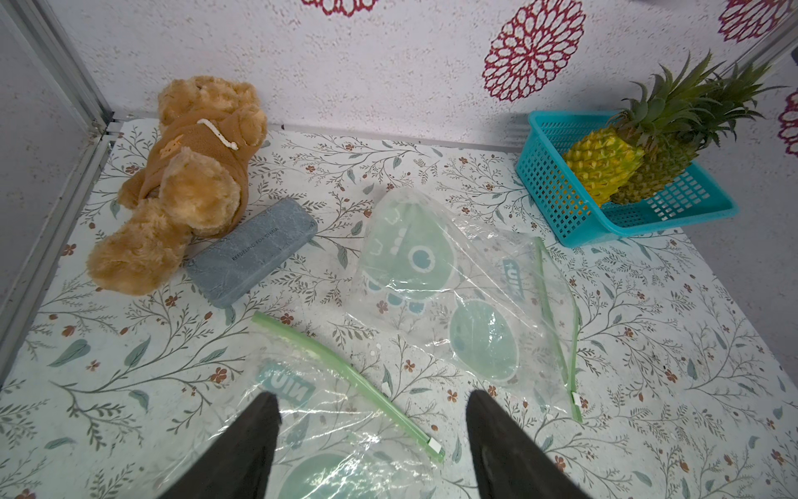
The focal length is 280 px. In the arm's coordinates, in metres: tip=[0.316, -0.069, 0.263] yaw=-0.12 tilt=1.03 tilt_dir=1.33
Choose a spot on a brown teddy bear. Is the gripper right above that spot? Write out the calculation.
Brown teddy bear: pixel (187, 194)
Spot straight below the gripper: (335, 423)
Error right in the image ≈ -0.146 m
Error up in the image ≈ 0.154 m
Image right, in the arm's axes = (cos(yaw), sin(yaw)) = (cos(-0.12), sin(-0.12)) = (0.993, -0.120)
Image up, in the arm's axes = (-sin(yaw), cos(yaw)) = (0.120, 0.993)
Move = error right × image right + error up × image up = -0.146 × (0.993, -0.120) + 0.154 × (0.120, 0.993) = (-0.126, 0.170) m
Target = tip + move = (0.316, -0.069) + (-0.126, 0.170) = (0.190, 0.101) m
Length of the move = √((-0.126)² + 0.170²) = 0.212 m
Lined up (within 0.02 m)? 0.212 ≥ 0.02, so no
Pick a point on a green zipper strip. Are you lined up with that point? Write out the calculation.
Green zipper strip: pixel (262, 319)
Spot straight below the gripper: (335, 423)
Error right in the image ≈ -0.099 m
Error up in the image ≈ 0.103 m
Image right, in the arm's axes = (cos(yaw), sin(yaw)) = (cos(-0.12), sin(-0.12)) = (0.993, -0.120)
Image up, in the arm's axes = (-sin(yaw), cos(yaw)) = (0.120, 0.993)
Move = error right × image right + error up × image up = -0.099 × (0.993, -0.120) + 0.103 × (0.120, 0.993) = (-0.086, 0.114) m
Target = tip + move = (0.316, -0.069) + (-0.086, 0.114) = (0.230, 0.045) m
Length of the move = √((-0.086)² + 0.114²) = 0.143 m
Lined up (within 0.02 m)? 0.143 ≥ 0.02, so no
